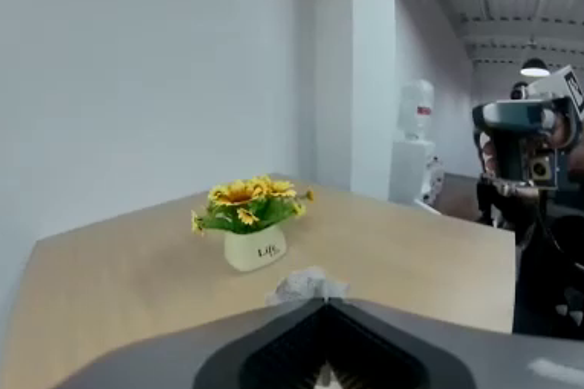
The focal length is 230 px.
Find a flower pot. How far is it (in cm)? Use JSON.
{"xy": [246, 253], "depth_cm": 41.8}
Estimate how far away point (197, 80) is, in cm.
76.1
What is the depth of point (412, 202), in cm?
172.0
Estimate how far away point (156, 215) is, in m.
0.669
